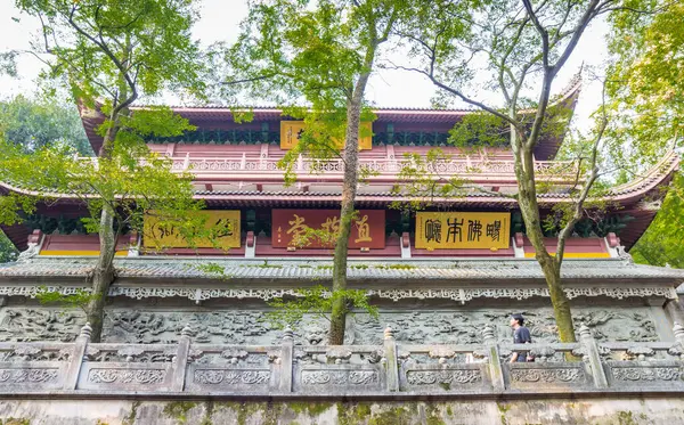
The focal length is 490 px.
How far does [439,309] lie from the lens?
9.58m

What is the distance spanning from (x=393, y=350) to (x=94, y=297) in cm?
487

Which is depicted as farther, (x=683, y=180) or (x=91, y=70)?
(x=683, y=180)

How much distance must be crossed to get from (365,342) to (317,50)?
17.1 ft

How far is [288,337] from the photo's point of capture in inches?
244

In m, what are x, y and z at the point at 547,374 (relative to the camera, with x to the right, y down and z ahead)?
(2.53, 1.99, 6.07)

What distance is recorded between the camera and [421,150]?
47.1ft

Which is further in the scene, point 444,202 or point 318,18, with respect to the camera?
point 444,202

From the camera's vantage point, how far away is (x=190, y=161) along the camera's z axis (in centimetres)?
1313

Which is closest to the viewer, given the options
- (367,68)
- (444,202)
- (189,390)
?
(189,390)

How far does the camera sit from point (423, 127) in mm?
14398

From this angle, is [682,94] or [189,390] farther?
[682,94]

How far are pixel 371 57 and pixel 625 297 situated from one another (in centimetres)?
678

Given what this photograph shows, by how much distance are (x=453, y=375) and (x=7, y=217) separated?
761 cm

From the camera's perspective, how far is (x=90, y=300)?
7.82 metres

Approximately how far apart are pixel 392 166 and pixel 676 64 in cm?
643

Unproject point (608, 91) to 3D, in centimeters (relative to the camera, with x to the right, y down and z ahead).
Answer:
(443, -201, 822)

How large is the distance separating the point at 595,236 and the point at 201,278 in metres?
8.78

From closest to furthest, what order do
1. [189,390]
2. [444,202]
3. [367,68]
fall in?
[189,390]
[367,68]
[444,202]

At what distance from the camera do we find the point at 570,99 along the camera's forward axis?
13234mm

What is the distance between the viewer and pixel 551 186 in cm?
981

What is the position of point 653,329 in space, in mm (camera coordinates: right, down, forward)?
(5989, 2256, 9484)

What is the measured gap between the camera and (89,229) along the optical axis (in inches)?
338
